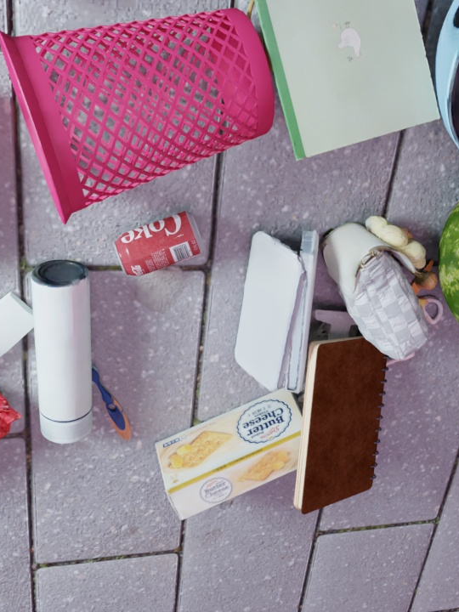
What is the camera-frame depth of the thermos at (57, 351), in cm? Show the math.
Edge pixels: (58, 260), (64, 443)
True size across the view ≈ 22.2 cm
Size in pixels = sqrt((64 - 58)^2 + (443 - 260)^2) = 183 px
Focal length ≈ 780 px
Depth = focal length * true size / size in pixels = 780 * 22.2 / 183 = 94.6 cm
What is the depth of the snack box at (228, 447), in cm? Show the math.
Edge pixels: (163, 484), (303, 422)
True size across the view ≈ 20.9 cm
Size in pixels = sqrt((303 - 163)^2 + (484 - 422)^2) = 153 px
Depth = focal length * true size / size in pixels = 780 * 20.9 / 153 = 106.5 cm
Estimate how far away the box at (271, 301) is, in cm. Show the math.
Edge pixels: (311, 230), (292, 392)
True size across the view ≈ 20.4 cm
Size in pixels = sqrt((311 - 292)^2 + (392 - 230)^2) = 163 px
Depth = focal length * true size / size in pixels = 780 * 20.4 / 163 = 97.6 cm
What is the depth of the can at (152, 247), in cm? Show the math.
Edge pixels: (119, 258), (198, 231)
True size across the view ≈ 9.8 cm
Size in pixels = sqrt((198 - 119)^2 + (258 - 231)^2) = 83 px
Depth = focal length * true size / size in pixels = 780 * 9.8 / 83 = 92.1 cm
